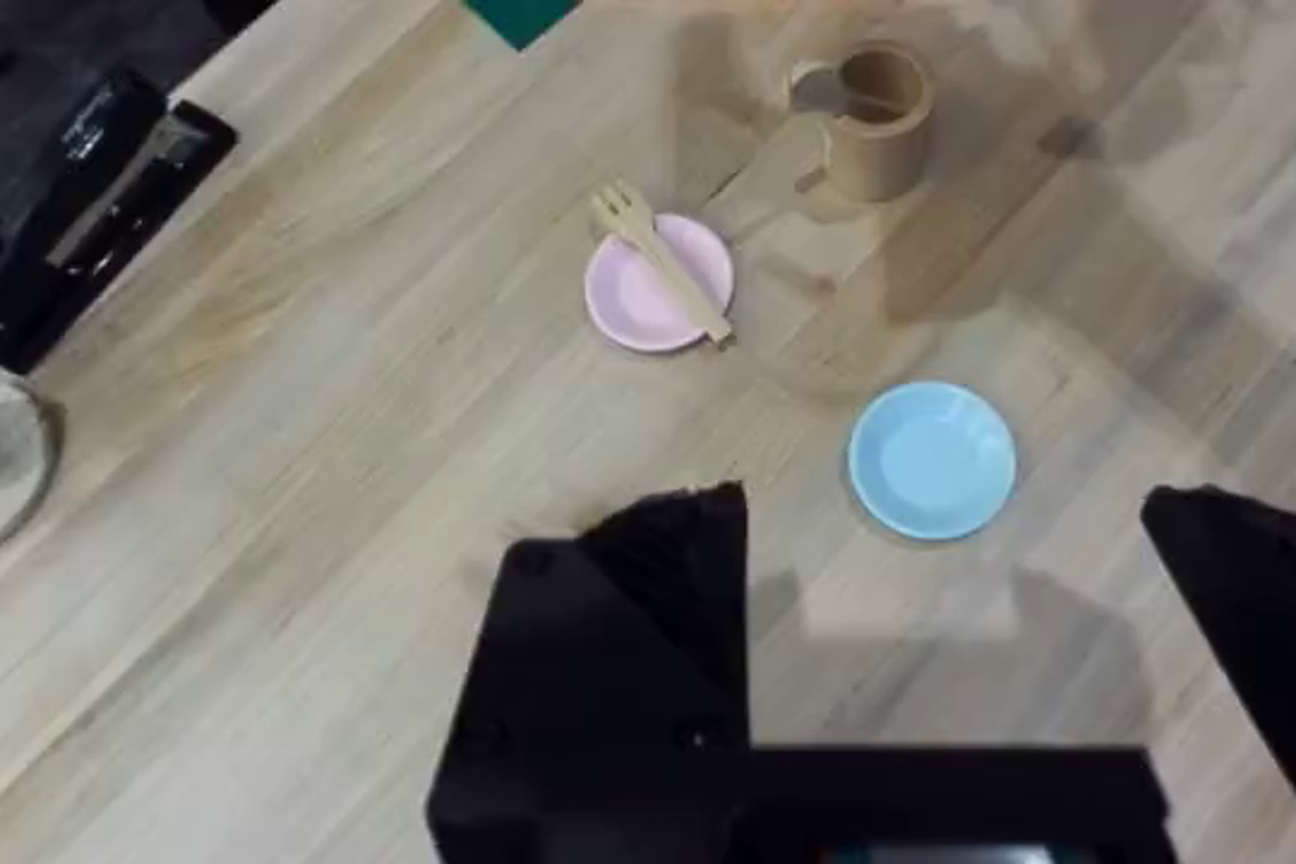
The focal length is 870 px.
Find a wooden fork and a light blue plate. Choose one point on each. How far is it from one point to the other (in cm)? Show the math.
Wooden fork: at (620, 205), depth ≈ 46.9 cm
Light blue plate: at (930, 452), depth ≈ 42.9 cm
Difference in the image plane ≈ 20.6 cm
Depth difference = 46.9 − 42.9 = 4.0 cm
Total distance = √(difference in the image plane² + depth difference²) = √(20.6² + 4.0²) = 21.0 cm
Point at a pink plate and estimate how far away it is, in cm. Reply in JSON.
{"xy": [637, 313], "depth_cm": 46.6}
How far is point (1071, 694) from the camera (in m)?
0.394
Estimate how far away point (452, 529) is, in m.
0.443
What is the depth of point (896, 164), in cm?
44.9
